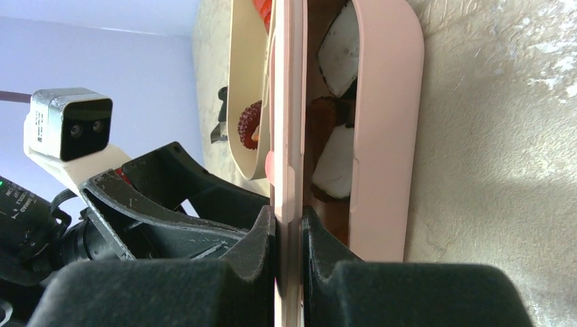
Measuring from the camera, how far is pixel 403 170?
14.7cm

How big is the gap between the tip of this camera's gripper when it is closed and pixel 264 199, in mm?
99

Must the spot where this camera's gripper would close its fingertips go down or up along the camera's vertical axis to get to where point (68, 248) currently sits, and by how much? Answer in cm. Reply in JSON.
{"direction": "down", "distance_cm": 3.6}

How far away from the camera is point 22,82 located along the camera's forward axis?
2.071 feet

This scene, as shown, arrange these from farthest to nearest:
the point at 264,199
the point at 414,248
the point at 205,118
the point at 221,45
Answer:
the point at 205,118, the point at 221,45, the point at 264,199, the point at 414,248

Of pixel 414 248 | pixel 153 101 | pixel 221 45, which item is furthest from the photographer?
pixel 153 101

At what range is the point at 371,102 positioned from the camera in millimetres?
134

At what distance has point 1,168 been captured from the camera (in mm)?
604

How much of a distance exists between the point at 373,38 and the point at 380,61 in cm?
1.0

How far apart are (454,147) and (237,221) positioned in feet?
0.593

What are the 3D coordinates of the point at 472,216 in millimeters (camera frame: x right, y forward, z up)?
(80, 130, -22)

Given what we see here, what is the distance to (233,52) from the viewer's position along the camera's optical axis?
0.954 feet

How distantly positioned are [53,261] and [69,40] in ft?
2.199

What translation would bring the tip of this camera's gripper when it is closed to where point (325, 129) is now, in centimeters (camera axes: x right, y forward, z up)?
(2.2, 3.6, 5.0)

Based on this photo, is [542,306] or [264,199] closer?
[542,306]

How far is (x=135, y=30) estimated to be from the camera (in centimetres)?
73.1

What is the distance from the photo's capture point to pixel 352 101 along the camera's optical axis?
0.173 m

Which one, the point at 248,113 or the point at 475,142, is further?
the point at 248,113

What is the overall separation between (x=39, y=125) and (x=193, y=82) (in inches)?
25.03

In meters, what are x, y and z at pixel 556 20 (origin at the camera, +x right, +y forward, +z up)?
(0.088, 0.098, 0.049)

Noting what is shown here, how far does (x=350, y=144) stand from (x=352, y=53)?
50 mm

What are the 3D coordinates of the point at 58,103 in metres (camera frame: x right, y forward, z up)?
(-0.149, 0.184, 0.041)

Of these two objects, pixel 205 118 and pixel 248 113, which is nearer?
pixel 248 113

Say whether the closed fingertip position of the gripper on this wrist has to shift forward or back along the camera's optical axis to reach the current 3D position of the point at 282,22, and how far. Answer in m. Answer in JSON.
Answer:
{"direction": "back", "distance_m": 0.043}

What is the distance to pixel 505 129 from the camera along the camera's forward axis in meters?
0.115

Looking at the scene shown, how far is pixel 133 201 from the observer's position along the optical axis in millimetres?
184

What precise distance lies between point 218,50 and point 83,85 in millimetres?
393
